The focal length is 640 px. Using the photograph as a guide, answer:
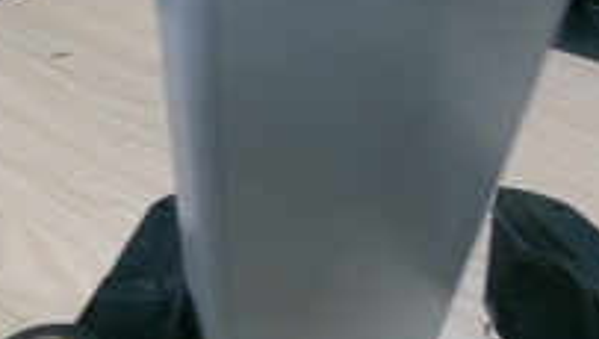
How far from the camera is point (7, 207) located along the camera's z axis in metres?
0.326

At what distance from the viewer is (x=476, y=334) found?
0.895ft

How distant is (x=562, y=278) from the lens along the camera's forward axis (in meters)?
0.075

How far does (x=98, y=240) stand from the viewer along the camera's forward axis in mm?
310

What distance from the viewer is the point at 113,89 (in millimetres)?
414

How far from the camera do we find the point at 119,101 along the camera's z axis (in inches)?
15.91

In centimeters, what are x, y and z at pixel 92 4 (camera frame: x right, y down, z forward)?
(-16.3, -13.0, 50.8)

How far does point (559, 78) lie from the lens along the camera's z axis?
0.439 m

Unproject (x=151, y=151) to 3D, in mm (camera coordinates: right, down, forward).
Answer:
(-84, -10, 364)

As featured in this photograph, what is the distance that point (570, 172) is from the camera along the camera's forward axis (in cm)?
36.0

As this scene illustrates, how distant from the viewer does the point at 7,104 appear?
397mm
